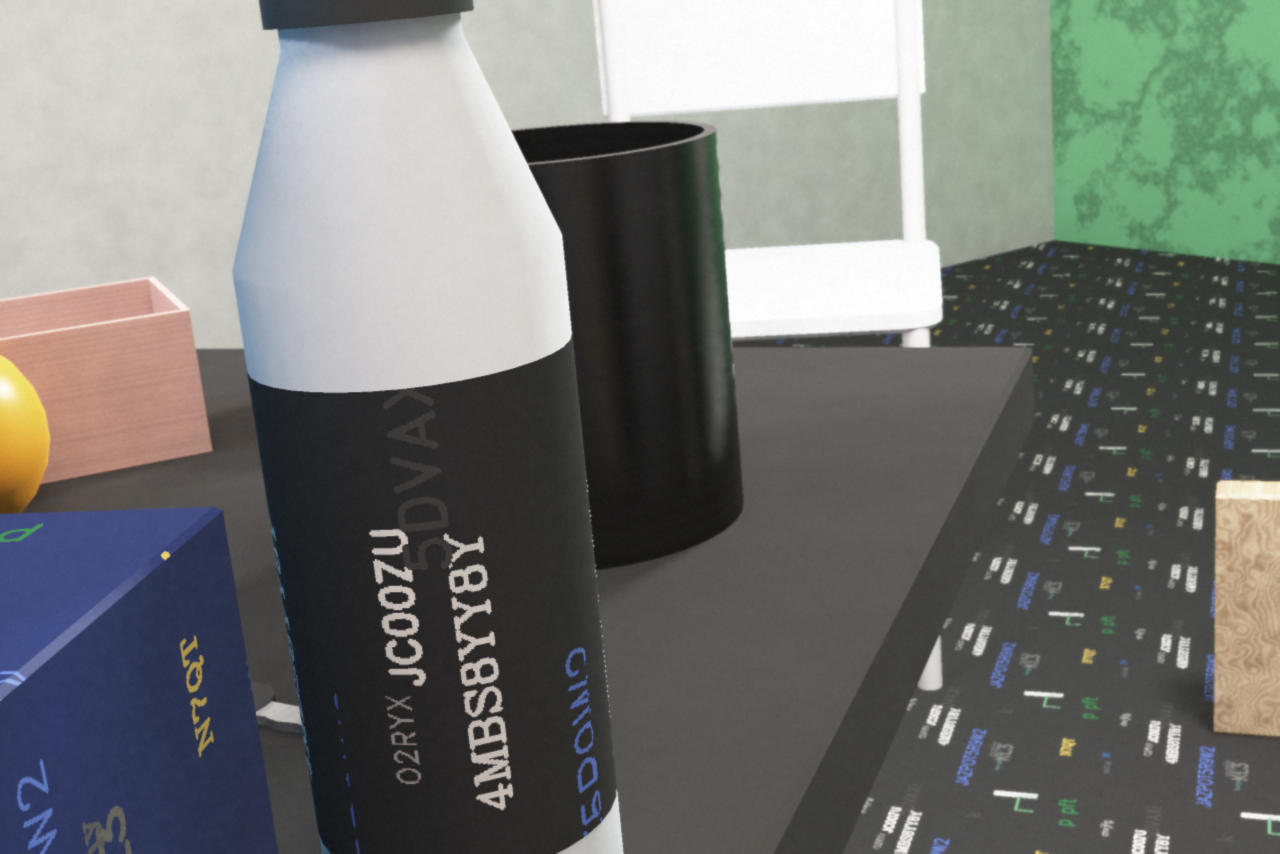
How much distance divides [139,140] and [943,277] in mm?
2055

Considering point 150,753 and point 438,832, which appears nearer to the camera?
point 150,753

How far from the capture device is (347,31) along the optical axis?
0.226 meters

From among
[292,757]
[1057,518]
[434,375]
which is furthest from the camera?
[1057,518]

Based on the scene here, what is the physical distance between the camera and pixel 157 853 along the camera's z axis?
0.615ft

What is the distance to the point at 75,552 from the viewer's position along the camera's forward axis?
7.69 inches

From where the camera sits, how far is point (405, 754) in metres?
0.244

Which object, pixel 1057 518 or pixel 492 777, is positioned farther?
pixel 1057 518

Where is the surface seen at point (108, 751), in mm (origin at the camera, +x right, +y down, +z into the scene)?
(-56, 34, 177)

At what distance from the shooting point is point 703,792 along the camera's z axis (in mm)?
299

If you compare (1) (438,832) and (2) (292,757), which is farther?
(2) (292,757)

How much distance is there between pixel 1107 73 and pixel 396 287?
4.376 meters

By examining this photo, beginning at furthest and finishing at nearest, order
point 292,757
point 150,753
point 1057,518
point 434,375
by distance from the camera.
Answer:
point 1057,518 → point 292,757 → point 434,375 → point 150,753

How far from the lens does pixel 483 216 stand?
230mm

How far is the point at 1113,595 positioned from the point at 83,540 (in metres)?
2.102

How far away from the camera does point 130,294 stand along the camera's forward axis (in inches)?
23.70

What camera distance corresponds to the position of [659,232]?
39.9 cm

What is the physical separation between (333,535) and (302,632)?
0.020m

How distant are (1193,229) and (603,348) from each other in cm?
409.9

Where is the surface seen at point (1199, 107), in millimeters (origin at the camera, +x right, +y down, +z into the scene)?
(1381, -788, 4123)

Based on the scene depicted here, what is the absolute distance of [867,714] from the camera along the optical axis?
34.8 centimetres

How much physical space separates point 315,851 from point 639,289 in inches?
6.36

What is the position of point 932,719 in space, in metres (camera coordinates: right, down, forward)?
(0.329, 0.329, 1.881)
